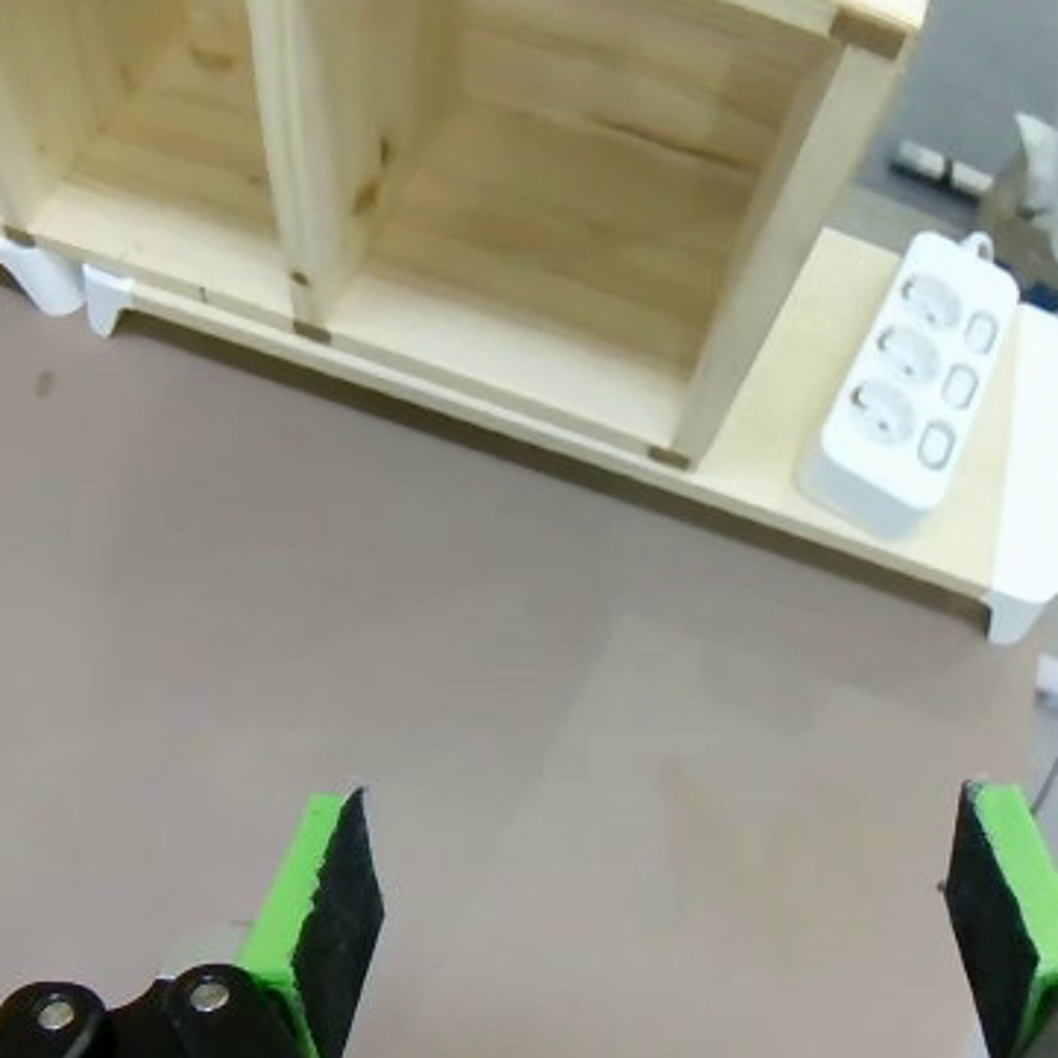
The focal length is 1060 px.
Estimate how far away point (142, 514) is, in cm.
51.9
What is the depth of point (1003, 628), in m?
0.573
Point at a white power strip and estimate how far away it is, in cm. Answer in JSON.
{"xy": [880, 467], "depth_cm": 50.1}
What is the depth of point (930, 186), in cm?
196.2
